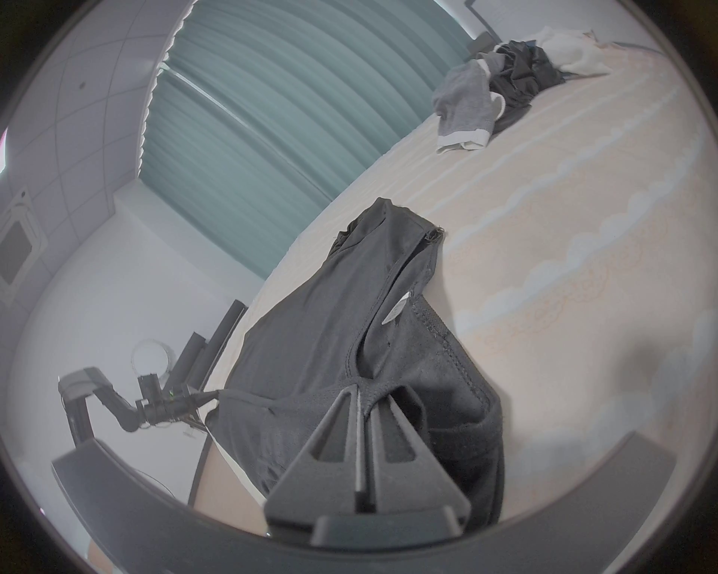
Operator: Depth reading at the point at (184,346) in feet? Round it.
Robot: 6 ft
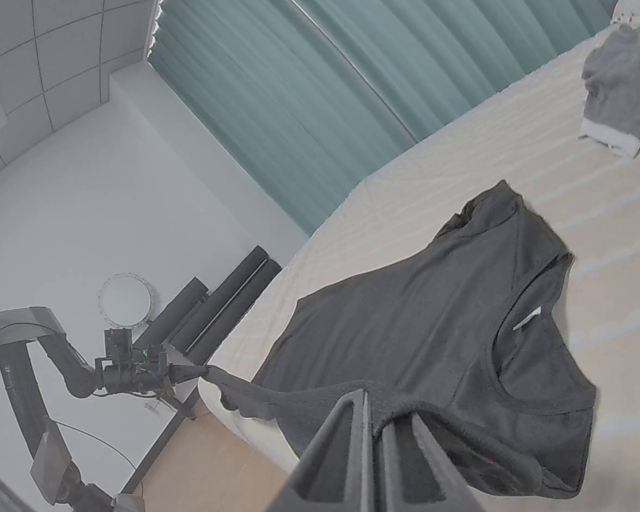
Operator: Depth reading at the point at (171,177) in feet? Round it.
Robot: 9 ft
